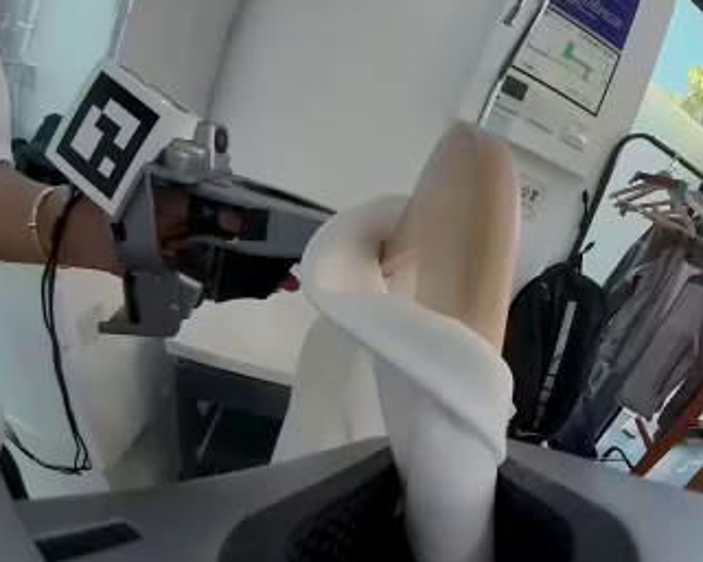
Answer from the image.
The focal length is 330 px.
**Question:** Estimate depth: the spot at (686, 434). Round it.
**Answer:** 17 inches

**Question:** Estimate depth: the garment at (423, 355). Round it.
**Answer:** 3 inches

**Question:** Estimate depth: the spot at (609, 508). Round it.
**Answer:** 2 inches

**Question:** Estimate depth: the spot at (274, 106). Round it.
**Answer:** 31 inches

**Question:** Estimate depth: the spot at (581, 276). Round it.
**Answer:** 32 inches

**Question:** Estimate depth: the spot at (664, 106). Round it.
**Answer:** 36 inches

